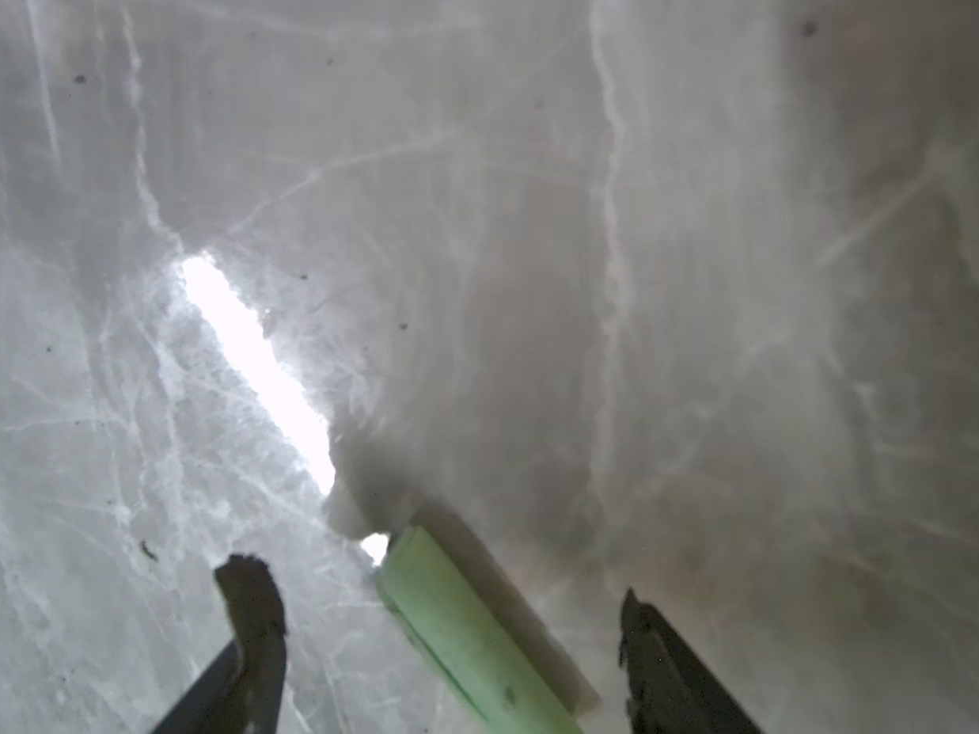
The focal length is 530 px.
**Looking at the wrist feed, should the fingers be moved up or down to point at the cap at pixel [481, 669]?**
down

